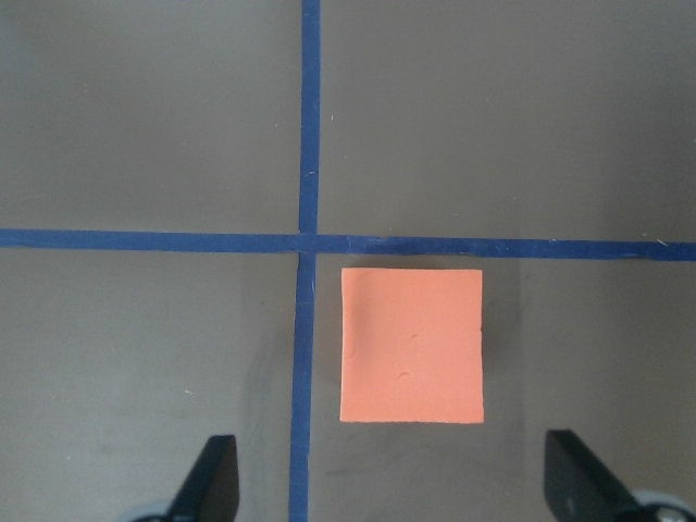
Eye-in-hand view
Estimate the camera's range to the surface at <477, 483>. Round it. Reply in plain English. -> The depth is 26cm.
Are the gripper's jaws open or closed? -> The jaws are open, with a wide gap between them.
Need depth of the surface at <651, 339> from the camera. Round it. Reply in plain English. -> Roughly 26cm.
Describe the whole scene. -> A grey surface is divided into four sections by two strips of blue tape that cross each other. An orange square piece sits in the lower-right section, near the crossing. Two dark gripper fingers come into view at the bottom edge, and a few tiny pale specks are scattered on the surface.
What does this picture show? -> A gripper's-eye view of a flat orange square on a grey surface marked with crossing lines of blue tape.
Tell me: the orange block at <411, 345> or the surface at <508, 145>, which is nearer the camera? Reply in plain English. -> It looks like the orange block at <411, 345> is nearer.
